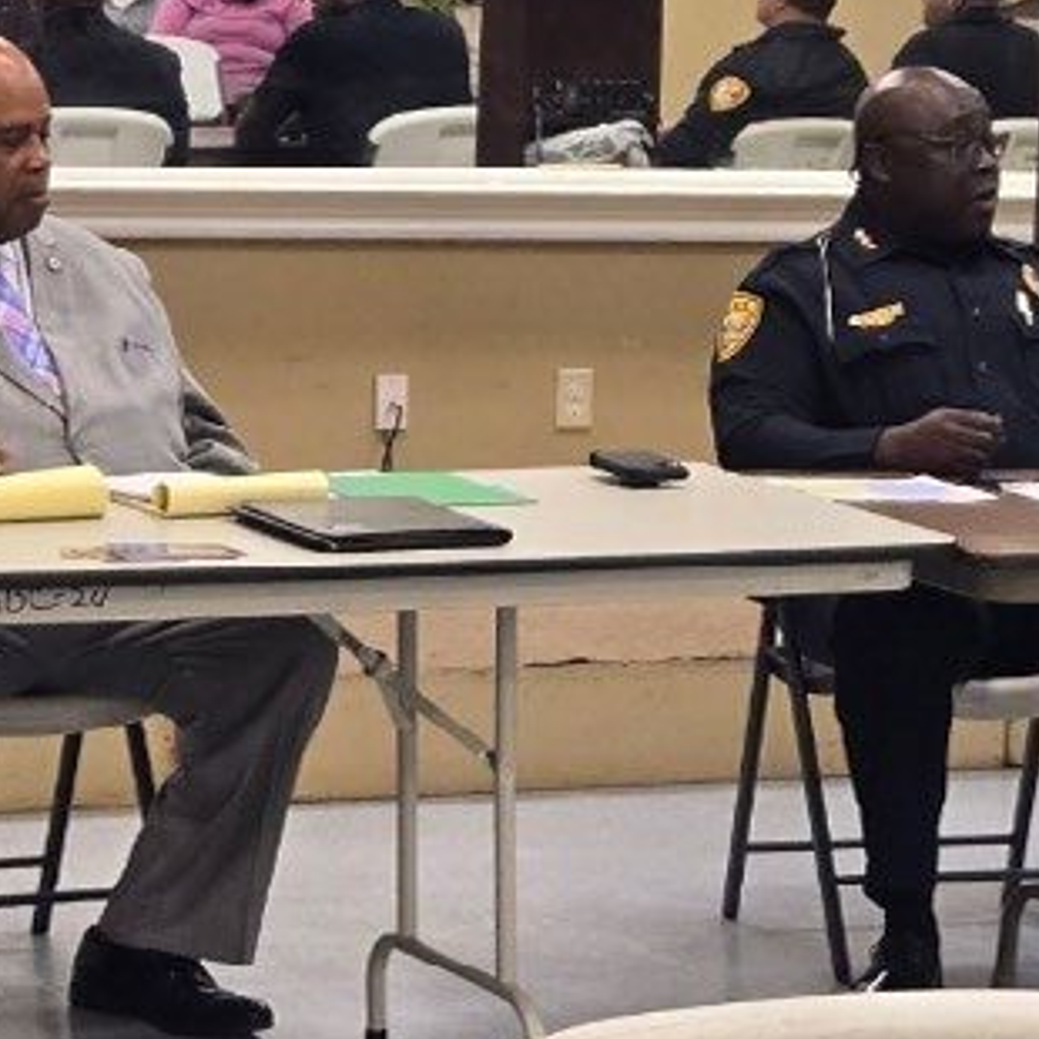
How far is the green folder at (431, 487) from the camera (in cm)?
469.9
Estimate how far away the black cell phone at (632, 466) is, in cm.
491.8
